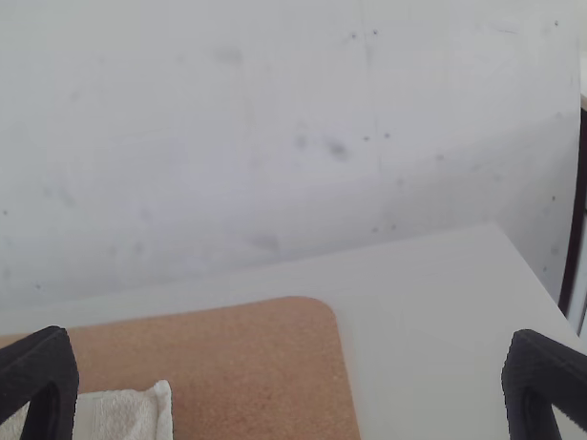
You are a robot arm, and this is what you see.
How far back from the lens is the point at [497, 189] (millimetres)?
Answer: It's roughly 836mm from the lens.
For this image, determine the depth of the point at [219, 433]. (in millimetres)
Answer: The point at [219, 433] sits about 326mm away.
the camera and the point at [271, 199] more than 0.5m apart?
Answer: Yes.
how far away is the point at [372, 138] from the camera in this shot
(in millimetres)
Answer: 779mm.
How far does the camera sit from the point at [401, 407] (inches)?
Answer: It's about 13.1in away.
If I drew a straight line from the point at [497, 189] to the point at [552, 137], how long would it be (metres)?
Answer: Best guess: 0.139m.
